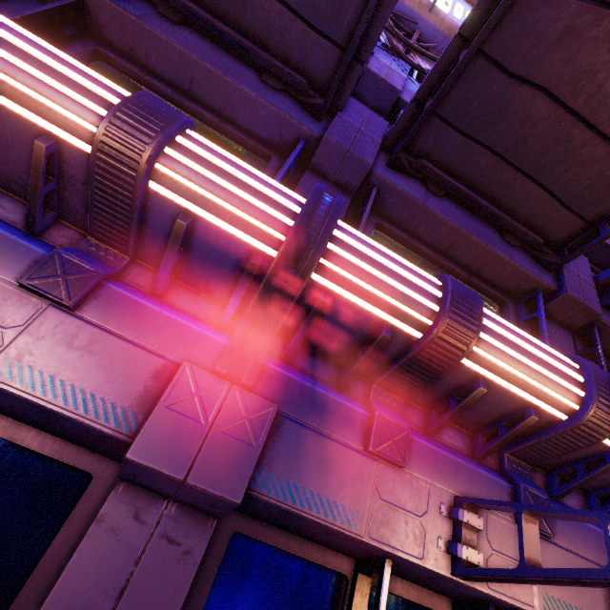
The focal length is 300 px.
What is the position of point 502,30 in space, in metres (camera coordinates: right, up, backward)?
(2.52, 3.50, -3.88)

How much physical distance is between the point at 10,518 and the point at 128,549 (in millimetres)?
944

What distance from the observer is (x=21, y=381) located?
83.6 inches

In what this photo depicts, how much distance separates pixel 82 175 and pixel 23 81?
2.24ft

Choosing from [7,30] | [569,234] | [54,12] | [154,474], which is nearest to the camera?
[154,474]

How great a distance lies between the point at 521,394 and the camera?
3057 millimetres

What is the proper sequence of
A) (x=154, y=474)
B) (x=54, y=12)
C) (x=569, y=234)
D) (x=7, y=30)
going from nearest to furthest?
1. (x=154, y=474)
2. (x=7, y=30)
3. (x=54, y=12)
4. (x=569, y=234)

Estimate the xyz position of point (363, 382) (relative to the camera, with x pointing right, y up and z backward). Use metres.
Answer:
(0.64, -0.85, -3.34)

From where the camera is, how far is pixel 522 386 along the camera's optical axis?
3037 mm

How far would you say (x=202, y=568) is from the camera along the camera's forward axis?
2.47 meters

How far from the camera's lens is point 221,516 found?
8.12ft

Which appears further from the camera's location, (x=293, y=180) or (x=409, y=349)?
(x=293, y=180)

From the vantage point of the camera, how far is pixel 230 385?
8.25 ft

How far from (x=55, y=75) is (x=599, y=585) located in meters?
5.17

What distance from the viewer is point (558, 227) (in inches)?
215

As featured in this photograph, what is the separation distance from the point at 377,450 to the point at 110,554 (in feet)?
7.25

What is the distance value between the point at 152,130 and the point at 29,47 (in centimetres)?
111

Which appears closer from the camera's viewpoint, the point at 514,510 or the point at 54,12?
the point at 514,510

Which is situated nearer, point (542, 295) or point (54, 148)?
point (54, 148)

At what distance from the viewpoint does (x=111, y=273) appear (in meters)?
2.67

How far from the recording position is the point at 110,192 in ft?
8.12

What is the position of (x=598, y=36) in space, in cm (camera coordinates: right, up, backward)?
(353, 323, -367)

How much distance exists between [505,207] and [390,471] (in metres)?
5.04
